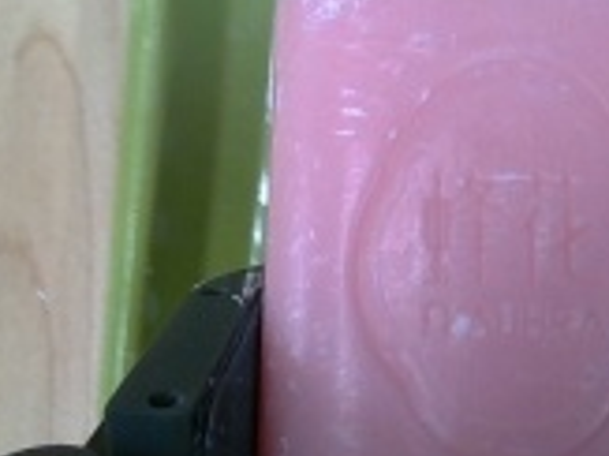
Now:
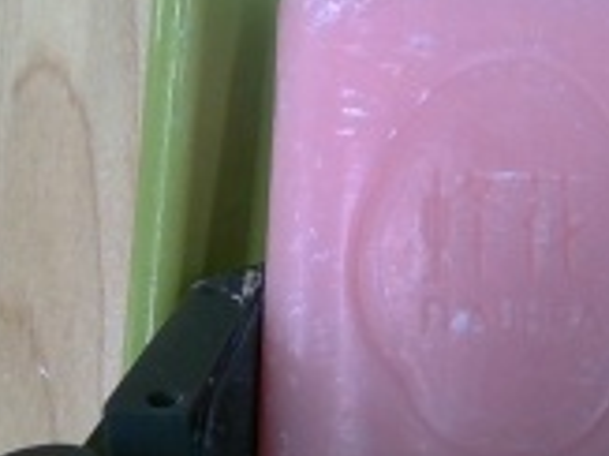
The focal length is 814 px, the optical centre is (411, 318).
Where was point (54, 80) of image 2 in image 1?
[50, 49]
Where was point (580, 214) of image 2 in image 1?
moved
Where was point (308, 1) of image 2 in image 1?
moved
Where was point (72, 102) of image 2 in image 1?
[65, 68]
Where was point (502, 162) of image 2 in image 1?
moved
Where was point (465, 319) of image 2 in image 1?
moved
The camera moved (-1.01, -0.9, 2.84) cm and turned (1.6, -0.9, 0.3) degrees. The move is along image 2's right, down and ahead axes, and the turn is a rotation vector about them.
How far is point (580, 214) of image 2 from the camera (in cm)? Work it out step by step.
In image 1: it moved, so can't triangulate
Depth ≈ 7.6 cm
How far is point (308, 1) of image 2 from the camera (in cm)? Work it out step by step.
In image 1: it moved, so can't triangulate
Depth ≈ 7.8 cm
